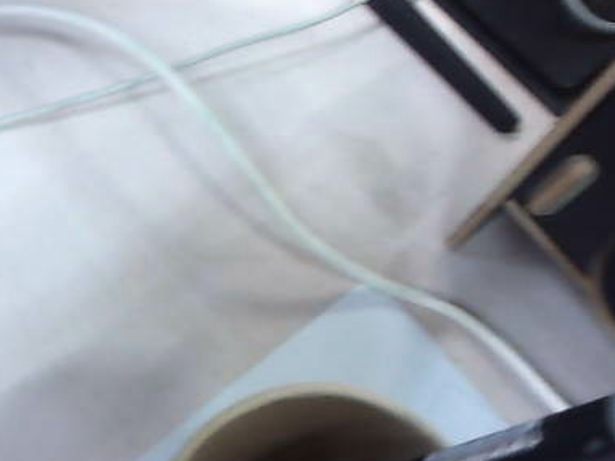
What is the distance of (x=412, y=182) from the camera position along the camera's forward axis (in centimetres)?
30.6

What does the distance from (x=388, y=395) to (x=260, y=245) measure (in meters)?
0.07

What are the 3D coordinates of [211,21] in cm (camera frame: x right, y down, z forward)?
(-4.2, -9.0, 31.9)

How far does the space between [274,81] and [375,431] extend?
0.18 meters

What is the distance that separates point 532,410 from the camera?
272 mm

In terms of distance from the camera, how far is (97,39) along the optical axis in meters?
0.30

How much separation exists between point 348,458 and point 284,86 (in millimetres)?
177

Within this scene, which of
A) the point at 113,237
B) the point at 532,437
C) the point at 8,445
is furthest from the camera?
the point at 113,237

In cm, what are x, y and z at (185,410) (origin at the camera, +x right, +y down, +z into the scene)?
(-4.0, 6.0, 24.1)

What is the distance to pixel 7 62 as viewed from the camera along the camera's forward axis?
0.28m

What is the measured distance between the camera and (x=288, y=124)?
0.30m

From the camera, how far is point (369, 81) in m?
0.33

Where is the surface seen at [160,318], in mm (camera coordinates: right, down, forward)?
(-51, 31, 253)

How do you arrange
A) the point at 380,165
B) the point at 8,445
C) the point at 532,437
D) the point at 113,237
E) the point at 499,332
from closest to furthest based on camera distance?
the point at 532,437, the point at 8,445, the point at 113,237, the point at 499,332, the point at 380,165

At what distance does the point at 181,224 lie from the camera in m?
0.27

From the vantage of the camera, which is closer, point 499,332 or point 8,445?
point 8,445

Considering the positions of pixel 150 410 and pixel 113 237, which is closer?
pixel 150 410

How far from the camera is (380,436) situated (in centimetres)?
17.0

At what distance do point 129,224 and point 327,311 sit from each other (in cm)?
8.0

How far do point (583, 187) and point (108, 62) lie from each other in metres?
0.19

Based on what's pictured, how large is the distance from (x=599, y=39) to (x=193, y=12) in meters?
0.20

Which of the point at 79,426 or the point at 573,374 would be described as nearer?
the point at 79,426

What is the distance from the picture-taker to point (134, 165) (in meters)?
0.28
